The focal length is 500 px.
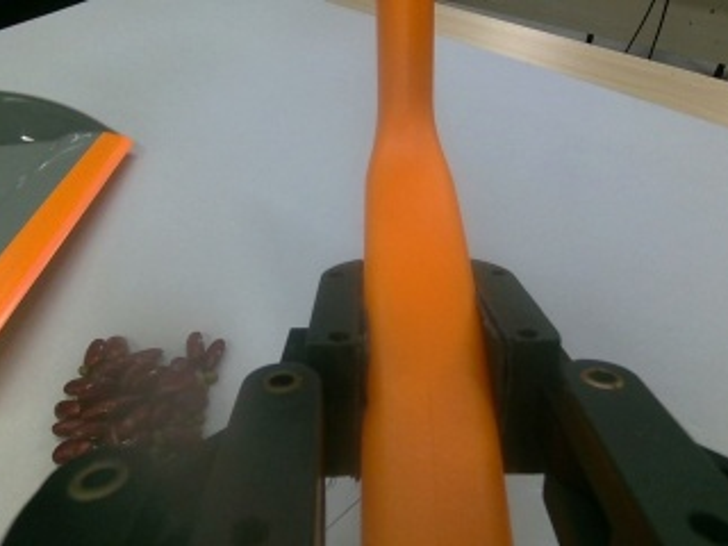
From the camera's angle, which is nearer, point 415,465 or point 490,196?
point 415,465

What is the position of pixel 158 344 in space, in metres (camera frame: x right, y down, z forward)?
(-0.083, 0.029, 0.199)

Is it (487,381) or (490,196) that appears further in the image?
(490,196)

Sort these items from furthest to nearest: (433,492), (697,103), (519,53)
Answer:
(519,53) → (697,103) → (433,492)

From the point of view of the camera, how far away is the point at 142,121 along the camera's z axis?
0.31 meters

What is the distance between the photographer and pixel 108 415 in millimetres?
172

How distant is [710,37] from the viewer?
43.91 inches

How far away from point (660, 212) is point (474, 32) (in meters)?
0.26

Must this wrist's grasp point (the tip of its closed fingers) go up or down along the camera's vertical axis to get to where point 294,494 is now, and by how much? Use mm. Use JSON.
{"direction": "down", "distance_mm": 17}

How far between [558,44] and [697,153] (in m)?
0.19

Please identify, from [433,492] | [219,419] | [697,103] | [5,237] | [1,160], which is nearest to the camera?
[433,492]

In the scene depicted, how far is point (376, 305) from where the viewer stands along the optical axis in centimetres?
9.2

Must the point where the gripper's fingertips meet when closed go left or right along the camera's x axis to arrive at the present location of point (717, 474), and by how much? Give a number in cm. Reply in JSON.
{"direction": "right", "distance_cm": 2.7}

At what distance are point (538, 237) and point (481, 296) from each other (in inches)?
5.90

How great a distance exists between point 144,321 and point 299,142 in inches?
5.43

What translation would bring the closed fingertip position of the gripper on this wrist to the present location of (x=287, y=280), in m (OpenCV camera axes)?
(-0.044, -0.003, 0.106)

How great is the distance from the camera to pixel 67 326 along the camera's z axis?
0.21 metres

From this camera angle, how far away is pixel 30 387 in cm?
18.9

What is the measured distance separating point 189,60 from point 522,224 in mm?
280

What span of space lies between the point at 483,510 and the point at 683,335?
164 mm

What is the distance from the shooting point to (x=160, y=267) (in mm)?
228

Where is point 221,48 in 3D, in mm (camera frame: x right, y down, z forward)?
(-109, -172, 379)

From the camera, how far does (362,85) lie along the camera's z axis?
13.03 inches

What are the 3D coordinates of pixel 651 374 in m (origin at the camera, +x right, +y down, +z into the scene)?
(0.106, 0.037, 0.180)

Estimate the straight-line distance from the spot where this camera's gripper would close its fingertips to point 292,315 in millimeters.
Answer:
102

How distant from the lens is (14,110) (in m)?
0.29

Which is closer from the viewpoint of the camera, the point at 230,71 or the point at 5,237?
the point at 5,237
